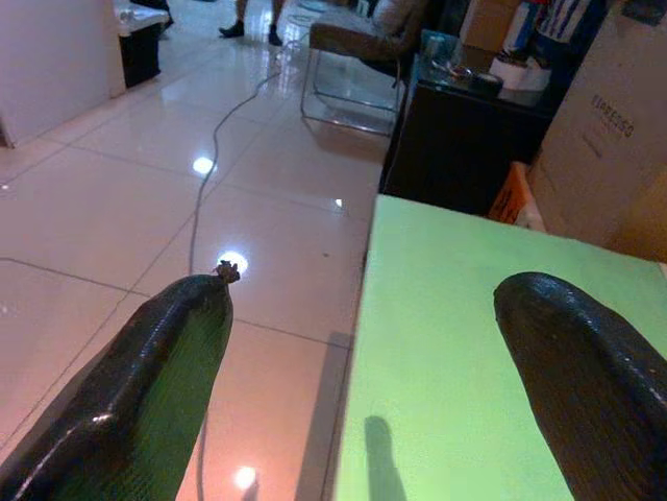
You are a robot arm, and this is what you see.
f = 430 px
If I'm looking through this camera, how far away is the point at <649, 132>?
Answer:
Roughly 51.6 centimeters.
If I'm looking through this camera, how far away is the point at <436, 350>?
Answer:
Roughly 32.0 centimeters.
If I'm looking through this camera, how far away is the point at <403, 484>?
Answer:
Roughly 23.5 centimeters.
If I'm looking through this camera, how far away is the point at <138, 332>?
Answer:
Roughly 7.1 centimeters.
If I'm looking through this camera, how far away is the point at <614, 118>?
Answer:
Roughly 59.7 centimeters.
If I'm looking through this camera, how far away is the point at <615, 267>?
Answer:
Roughly 46.8 centimeters.
